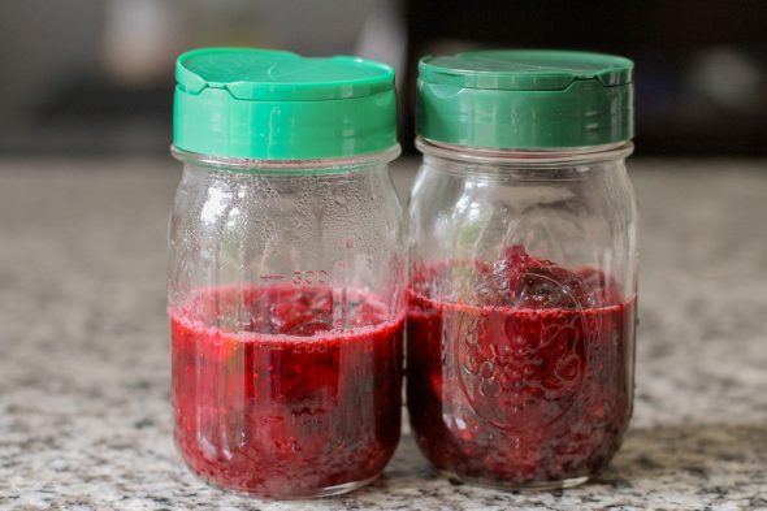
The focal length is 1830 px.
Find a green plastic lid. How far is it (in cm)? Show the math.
Pixel: (282, 105)
Edge pixels: (176, 100), (394, 111)
Span in the image = sqrt((394 - 176)^2 + (111 - 100)^2) = 218 px
Real span: about 7.1 cm
Distance = focal length * real span / span in the image = 1830 * 7.1 / 218 = 59.6 cm
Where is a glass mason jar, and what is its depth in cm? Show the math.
Pixel: (285, 272)
Edge pixels: (281, 53), (289, 494)
Span in the image = sqrt((289 - 281)^2 + (494 - 53)^2) = 441 px
Real span: about 14.9 cm
Distance = focal length * real span / span in the image = 1830 * 14.9 / 441 = 61.8 cm
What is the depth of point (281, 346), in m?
0.61
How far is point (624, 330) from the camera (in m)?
0.64
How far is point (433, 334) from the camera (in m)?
0.63
